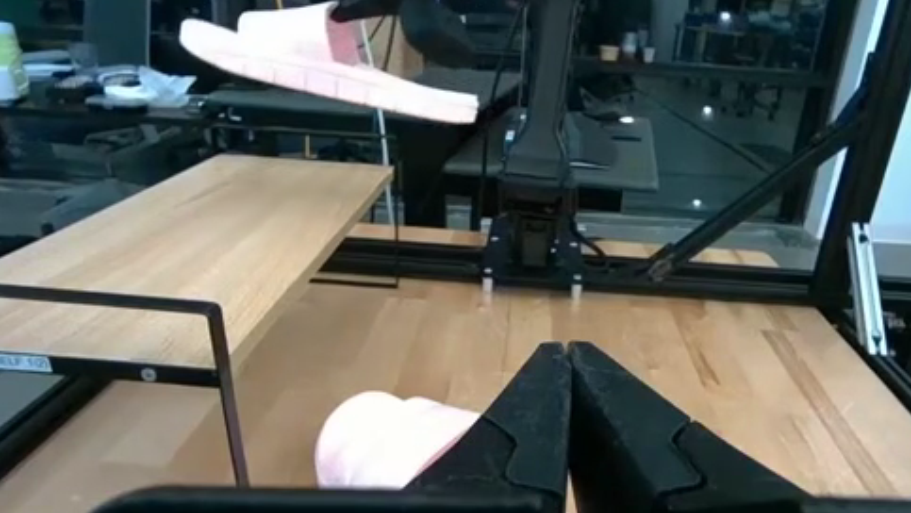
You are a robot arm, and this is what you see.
Straight-line distance, gripper fingertips to the light-wood board at (166, 257)? Measure in centimeters. Reply in plain English. Answer: Straight-line range from the fingertips to the light-wood board at (166, 257): 39.2 cm.
